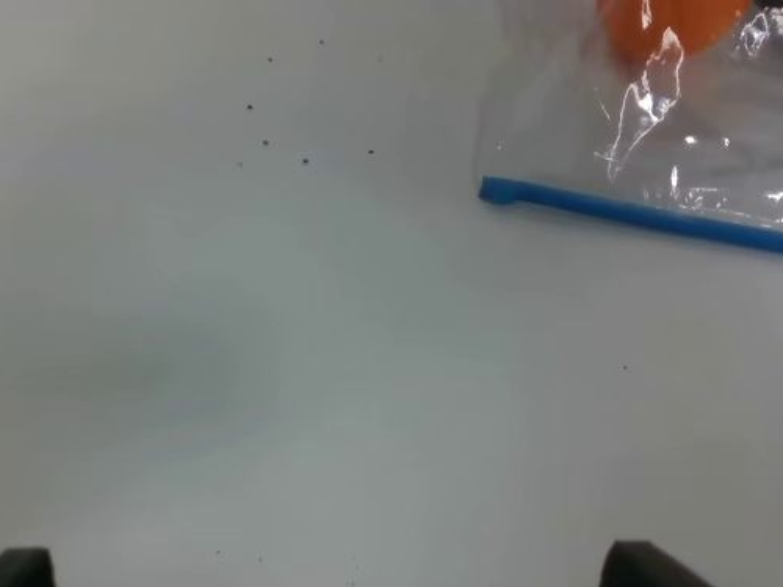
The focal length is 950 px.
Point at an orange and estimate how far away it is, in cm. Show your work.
Pixel: (669, 24)
Opposite edges: (606, 32), (728, 32)
Span in pixels = 728 - 606 = 122 px
Actual span: about 6.2 cm
Distance = focal length * actual span / span in pixels = 950 * 6.2 / 122 = 48.3 cm
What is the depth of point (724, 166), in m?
0.473
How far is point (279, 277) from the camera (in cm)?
43.0
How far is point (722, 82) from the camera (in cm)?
50.2
